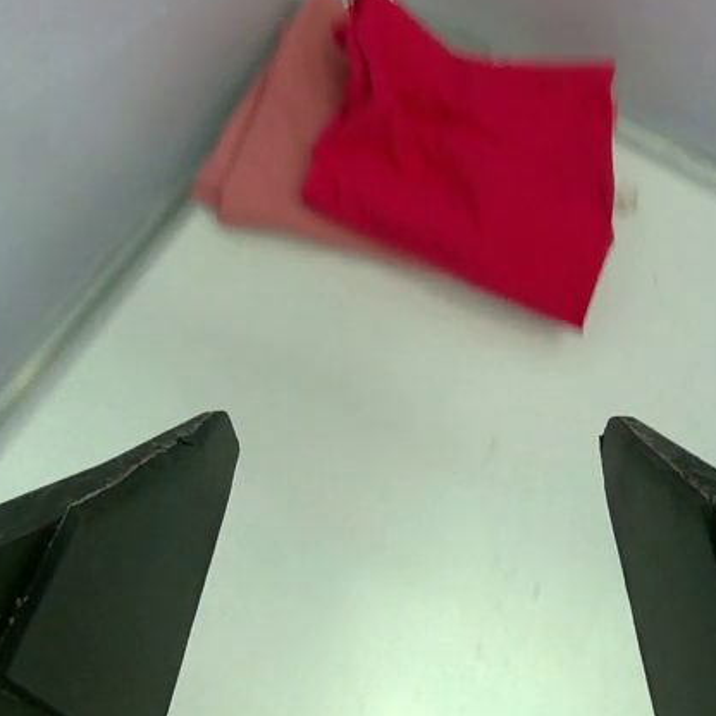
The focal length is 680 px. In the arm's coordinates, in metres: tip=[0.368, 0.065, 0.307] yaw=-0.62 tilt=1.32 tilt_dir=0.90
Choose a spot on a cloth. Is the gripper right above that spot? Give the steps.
Cloth: at (465, 162)
Spot straight below the gripper: (329, 577)
Error right in the picture ≈ 0.076 m
Error up in the picture ≈ 0.294 m
Picture right, in the arm's axes = (cos(yaw), sin(yaw)) = (cos(-0.62), sin(-0.62)) = (0.814, -0.581)
Picture up, in the arm's axes = (-sin(yaw), cos(yaw)) = (0.581, 0.814)
Move = error right × picture right + error up × picture up = 0.076 × (0.814, -0.581) + 0.294 × (0.581, 0.814) = (0.233, 0.195) m
Goal = tip + move = (0.368, 0.065) + (0.233, 0.195) = (0.601, 0.260) m
Distance to move = √(0.233² + 0.195²) = 0.304 m
Lined up (within 0.02 m)? 0.304 ≥ 0.02, so no
